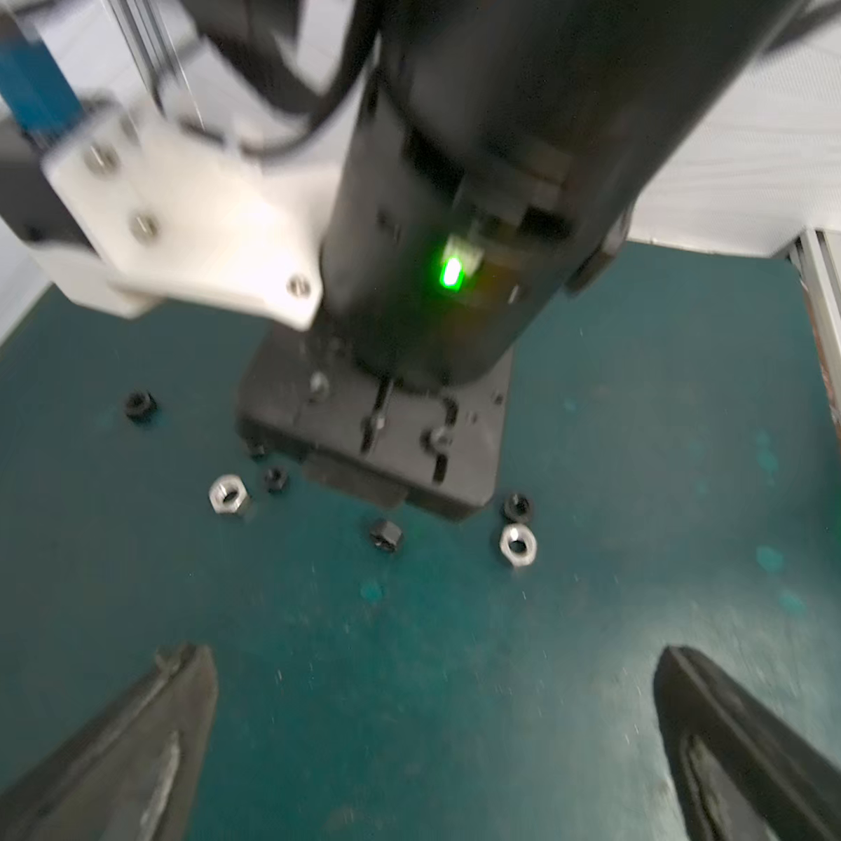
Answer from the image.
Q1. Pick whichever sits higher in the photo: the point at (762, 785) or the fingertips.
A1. the fingertips

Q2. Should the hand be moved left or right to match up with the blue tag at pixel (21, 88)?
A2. left

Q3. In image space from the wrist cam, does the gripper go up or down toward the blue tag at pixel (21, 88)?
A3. up

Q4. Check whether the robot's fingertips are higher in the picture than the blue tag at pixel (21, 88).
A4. no

